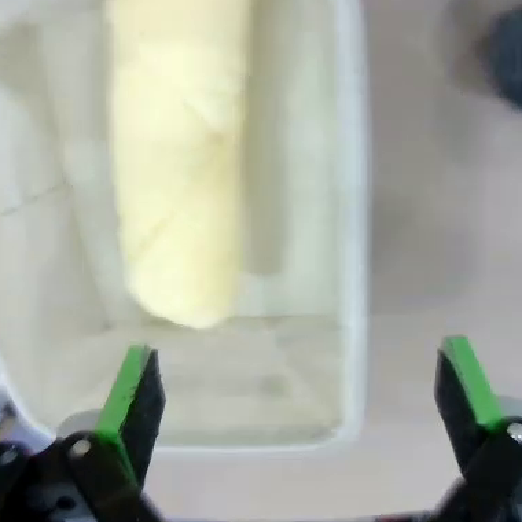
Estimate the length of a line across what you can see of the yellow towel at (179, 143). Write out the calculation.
Physical span ≈ 8.0 cm
Opposite edges: (109, 141), (243, 146)
Span in the image = √((243 − 109)² + (146 − 141)²) = 134 px
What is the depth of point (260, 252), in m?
0.372
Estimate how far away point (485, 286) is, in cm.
38.2
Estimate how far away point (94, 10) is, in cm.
30.0
